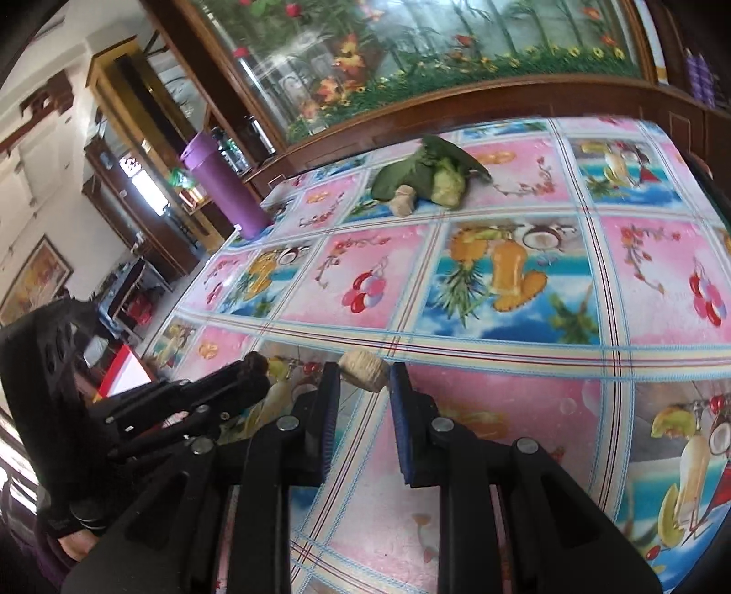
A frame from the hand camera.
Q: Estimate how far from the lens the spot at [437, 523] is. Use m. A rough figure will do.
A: 0.10
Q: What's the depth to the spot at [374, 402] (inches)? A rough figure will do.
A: 7
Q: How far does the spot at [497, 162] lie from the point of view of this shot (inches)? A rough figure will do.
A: 11
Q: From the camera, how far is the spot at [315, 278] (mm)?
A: 288
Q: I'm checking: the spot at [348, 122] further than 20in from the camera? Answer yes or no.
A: Yes
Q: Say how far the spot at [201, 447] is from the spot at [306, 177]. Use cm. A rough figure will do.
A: 55
